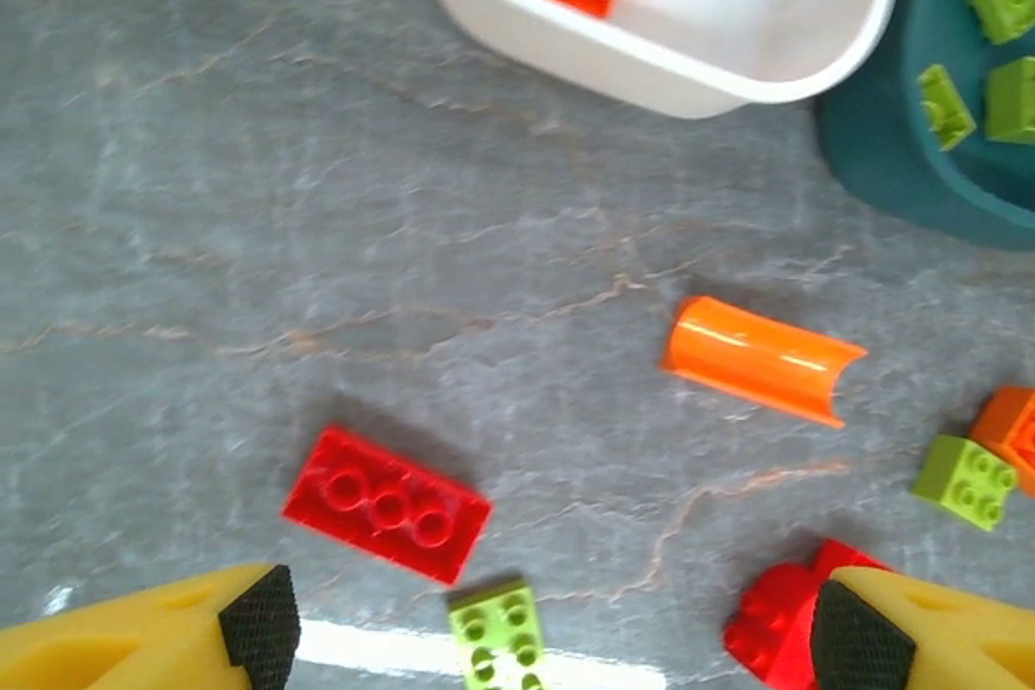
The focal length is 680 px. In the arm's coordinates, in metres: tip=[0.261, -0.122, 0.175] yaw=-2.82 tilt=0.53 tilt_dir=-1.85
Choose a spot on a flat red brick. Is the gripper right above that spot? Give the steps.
Flat red brick: pixel (385, 503)
Where the gripper would land: (419, 434)
Offset right in the image ~ -0.013 m
Offset up in the image ~ -0.020 m
Image right, in the arm's axes = (cos(yaw), sin(yaw)) = (cos(-2.82), sin(-2.82)) = (-0.949, -0.316)
Image up, in the arm's axes = (-sin(yaw), cos(yaw)) = (0.316, -0.949)
Move = offset right * image right + offset up * image up = -0.013 * (-0.949, -0.316) + (-0.020) * (0.316, -0.949) = (0.006, 0.023) m
Target = tip + move = (0.261, -0.122) + (0.006, 0.023) = (0.267, -0.099) m
Length of the move = sqrt(0.006**2 + 0.023**2) = 0.024 m
Lined up (within 0.02 m)? 0.024 >= 0.02, so no
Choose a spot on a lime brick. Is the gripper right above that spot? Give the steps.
Lime brick: pixel (505, 670)
Where the gripper would land: (419, 434)
Offset right in the image ~ 0.029 m
Offset up in the image ~ -0.089 m
Image right, in the arm's axes = (cos(yaw), sin(yaw)) = (cos(-2.82), sin(-2.82)) = (-0.949, -0.316)
Image up, in the arm's axes = (-sin(yaw), cos(yaw)) = (0.316, -0.949)
Move = offset right * image right + offset up * image up = 0.029 * (-0.949, -0.316) + (-0.089) * (0.316, -0.949) = (-0.056, 0.075) m
Target = tip + move = (0.261, -0.122) + (-0.056, 0.075) = (0.205, -0.047) m
Length of the move = sqrt((-0.056)**2 + 0.075**2) = 0.094 m
Lined up (within 0.02 m)? 0.094 >= 0.02, so no
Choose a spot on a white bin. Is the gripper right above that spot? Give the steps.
White bin: pixel (694, 89)
Where the gripper would land: (419, 434)
Offset right in the image ~ 0.085 m
Offset up in the image ~ 0.116 m
Image right, in the arm's axes = (cos(yaw), sin(yaw)) = (cos(-2.82), sin(-2.82)) = (-0.949, -0.316)
Image up, in the arm's axes = (-sin(yaw), cos(yaw)) = (0.316, -0.949)
Move = offset right * image right + offset up * image up = 0.085 * (-0.949, -0.316) + 0.116 * (0.316, -0.949) = (-0.044, -0.137) m
Target = tip + move = (0.261, -0.122) + (-0.044, -0.137) = (0.217, -0.259) m
Length of the move = sqrt((-0.044)**2 + (-0.137)**2) = 0.144 m
Lined up (within 0.02 m)? 0.144 >= 0.02, so no
